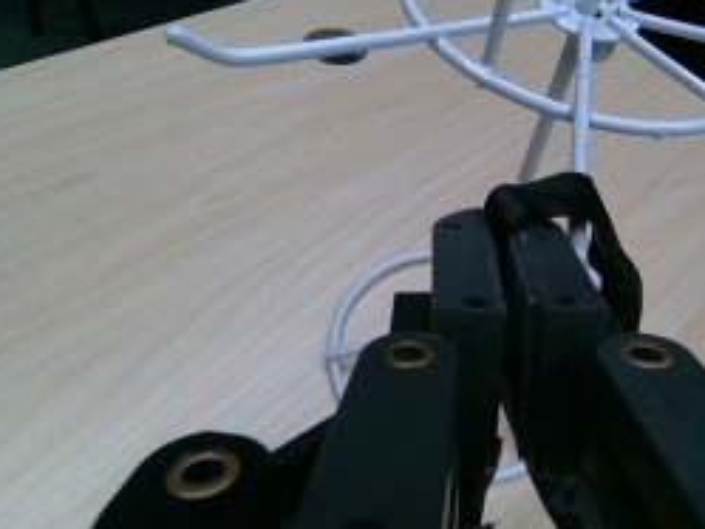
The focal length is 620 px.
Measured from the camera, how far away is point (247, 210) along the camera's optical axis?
0.38m

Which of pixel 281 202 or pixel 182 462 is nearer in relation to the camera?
pixel 182 462

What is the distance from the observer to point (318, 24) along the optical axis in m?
0.51

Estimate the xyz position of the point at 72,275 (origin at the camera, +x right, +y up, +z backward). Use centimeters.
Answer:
(-14.2, -0.6, -34.2)

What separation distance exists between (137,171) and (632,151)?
34.5 centimetres

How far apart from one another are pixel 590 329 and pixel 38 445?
274 mm

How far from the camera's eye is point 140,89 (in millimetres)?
439

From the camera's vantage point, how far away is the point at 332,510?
0.05 meters

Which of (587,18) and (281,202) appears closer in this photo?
(587,18)

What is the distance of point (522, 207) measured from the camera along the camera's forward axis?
112mm

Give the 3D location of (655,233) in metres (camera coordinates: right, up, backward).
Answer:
(0.205, 0.021, -0.391)

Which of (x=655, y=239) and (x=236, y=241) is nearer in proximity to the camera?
(x=236, y=241)

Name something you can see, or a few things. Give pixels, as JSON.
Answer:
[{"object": "strap", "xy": [573, 202]}]

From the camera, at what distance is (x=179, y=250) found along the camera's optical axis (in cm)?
35.7

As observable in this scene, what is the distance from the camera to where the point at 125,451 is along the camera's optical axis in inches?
11.28

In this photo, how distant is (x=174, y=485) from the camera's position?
0.06 meters

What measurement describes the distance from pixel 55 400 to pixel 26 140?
0.587 feet

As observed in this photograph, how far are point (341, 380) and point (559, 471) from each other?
0.746ft
